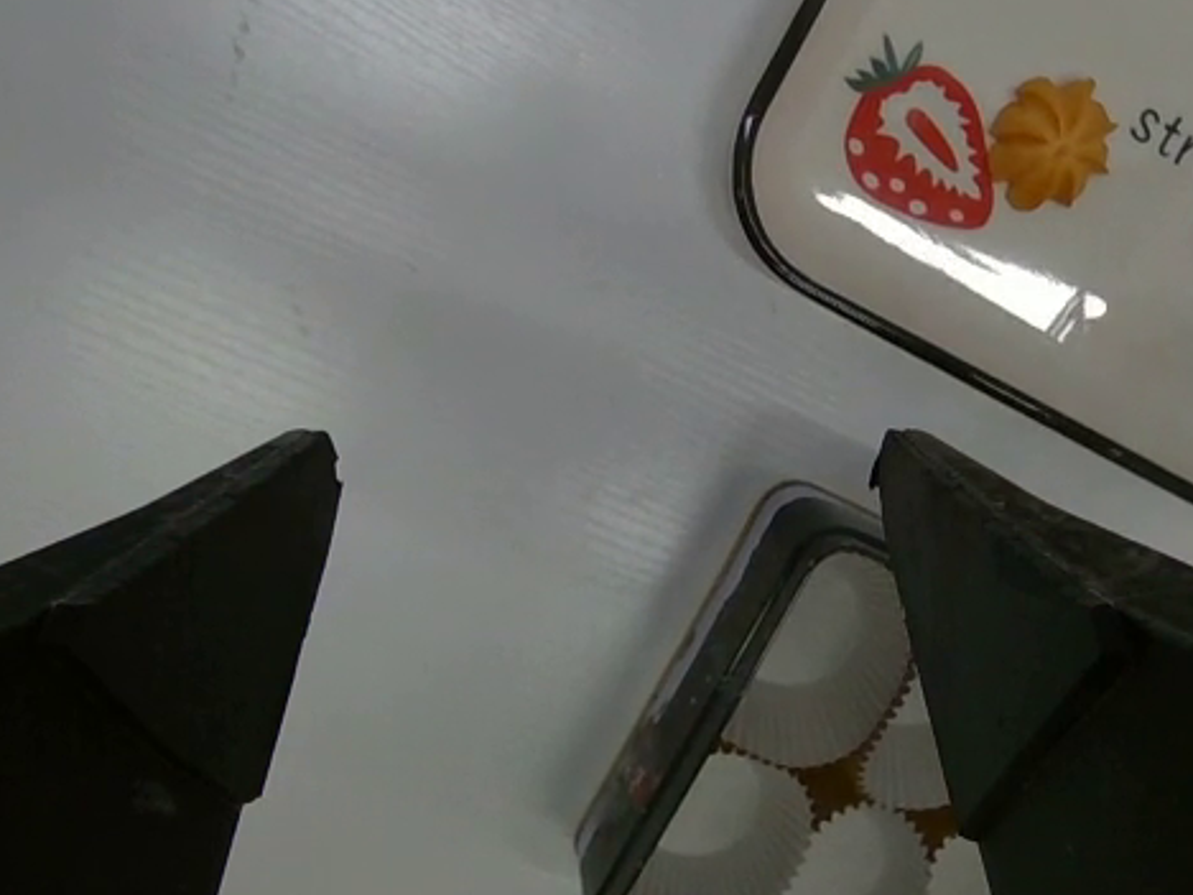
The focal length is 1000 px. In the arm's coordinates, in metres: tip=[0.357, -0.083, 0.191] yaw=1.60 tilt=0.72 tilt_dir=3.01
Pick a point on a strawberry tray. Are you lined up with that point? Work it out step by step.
Strawberry tray: pixel (745, 202)
Where the gripper would land if lowered straight down: (549, 292)
Gap right in the image ≈ 0.060 m
Gap up in the image ≈ 0.028 m
Image right, in the arm's axes = (cos(yaw), sin(yaw)) = (cos(1.60), sin(1.60)) = (-0.029, 1.000)
Image up, in the arm's axes = (-sin(yaw), cos(yaw)) = (-1.000, -0.029)
Move = gap right × image right + gap up × image up = 0.060 × (-0.029, 1.000) + 0.028 × (-1.000, -0.029) = (-0.030, 0.059) m
Target = tip + move = (0.357, -0.083) + (-0.030, 0.059) = (0.327, -0.024) m
Length of the move = √((-0.030)² + 0.059²) = 0.066 m
Lined up (within 0.02 m)? 0.066 ≥ 0.02, so no
